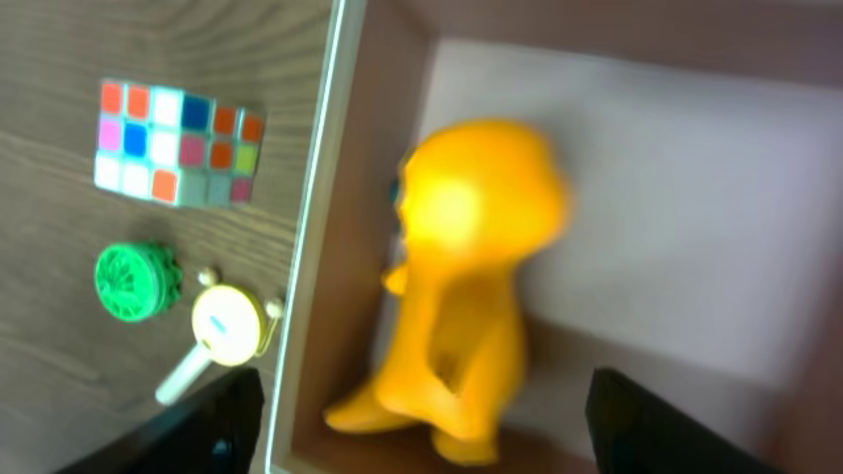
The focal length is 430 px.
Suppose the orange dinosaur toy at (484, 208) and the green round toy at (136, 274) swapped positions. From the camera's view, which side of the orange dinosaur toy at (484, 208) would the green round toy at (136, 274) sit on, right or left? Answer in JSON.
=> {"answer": "right"}
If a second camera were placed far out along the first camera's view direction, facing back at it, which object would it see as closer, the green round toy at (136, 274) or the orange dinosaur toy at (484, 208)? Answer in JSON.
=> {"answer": "the green round toy"}
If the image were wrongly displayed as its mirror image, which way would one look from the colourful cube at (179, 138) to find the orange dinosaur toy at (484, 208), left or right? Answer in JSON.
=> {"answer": "left"}
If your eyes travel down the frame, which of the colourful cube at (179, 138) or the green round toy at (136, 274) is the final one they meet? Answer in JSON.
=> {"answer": "the green round toy"}
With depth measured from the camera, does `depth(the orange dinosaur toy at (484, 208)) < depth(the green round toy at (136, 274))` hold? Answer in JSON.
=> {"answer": "yes"}
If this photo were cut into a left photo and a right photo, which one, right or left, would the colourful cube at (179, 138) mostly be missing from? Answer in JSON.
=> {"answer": "right"}
